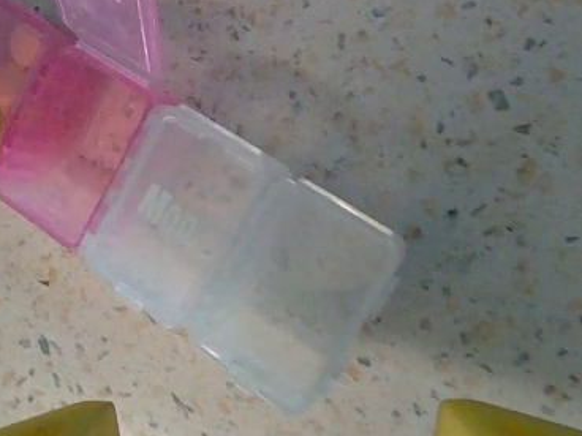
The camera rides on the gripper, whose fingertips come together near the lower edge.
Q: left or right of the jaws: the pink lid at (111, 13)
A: Left.
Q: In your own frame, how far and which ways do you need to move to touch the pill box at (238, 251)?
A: Left 0.7 cm; up 1.1 cm; forward 3.4 cm.
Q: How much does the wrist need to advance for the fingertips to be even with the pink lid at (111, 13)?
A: 5.6 cm.
